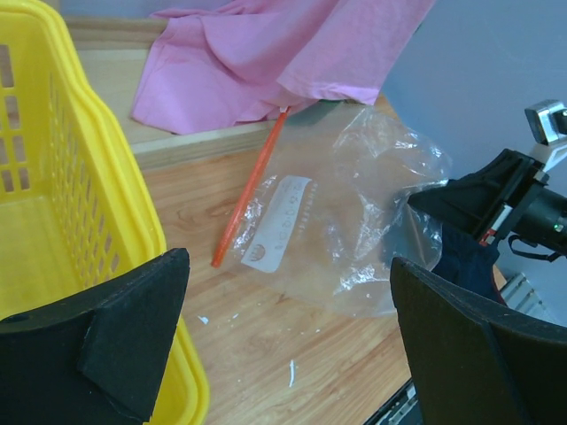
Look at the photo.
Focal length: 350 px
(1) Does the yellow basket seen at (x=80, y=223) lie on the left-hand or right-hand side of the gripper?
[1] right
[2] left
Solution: [2]
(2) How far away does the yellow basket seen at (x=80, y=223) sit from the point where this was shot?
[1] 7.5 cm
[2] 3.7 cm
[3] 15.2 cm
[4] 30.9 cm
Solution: [4]
